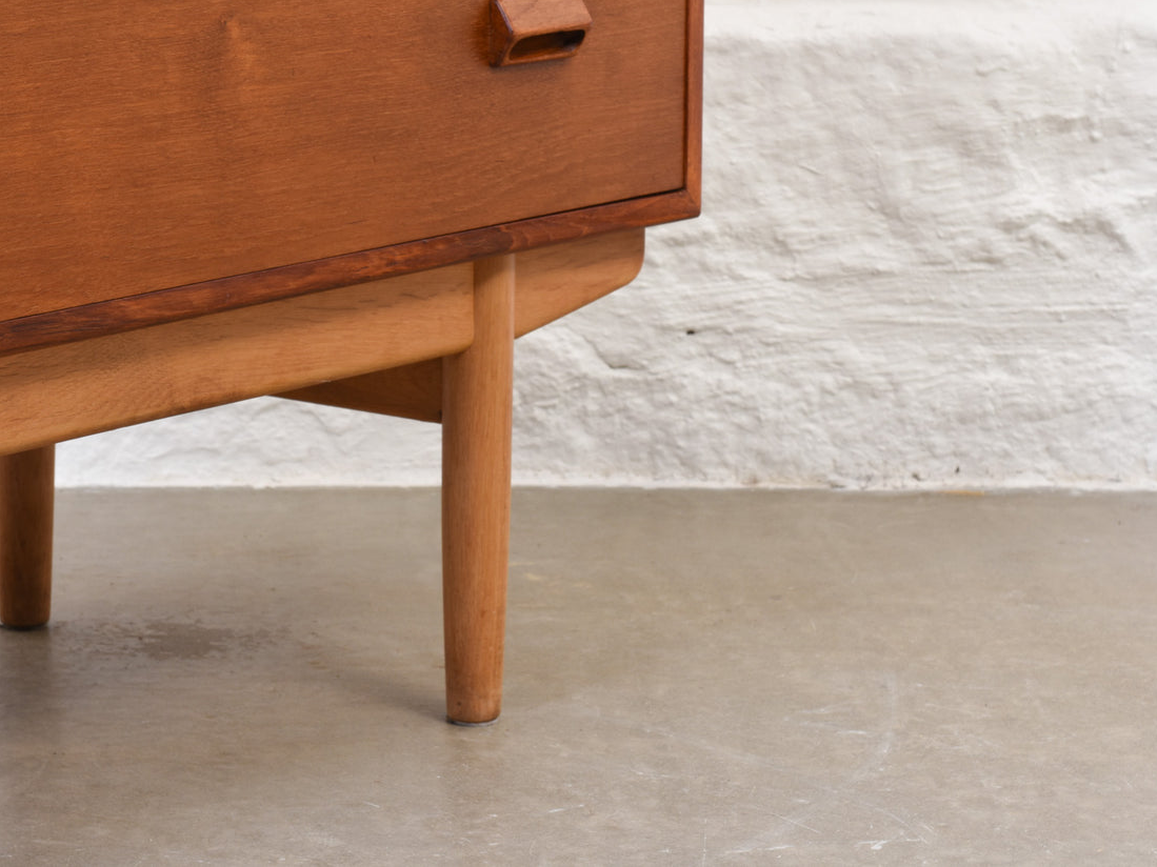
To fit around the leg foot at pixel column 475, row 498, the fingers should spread 0.04 metres.
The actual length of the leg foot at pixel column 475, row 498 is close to 0.29 metres.
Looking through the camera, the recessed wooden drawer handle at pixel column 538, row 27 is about 1.42 metres away.
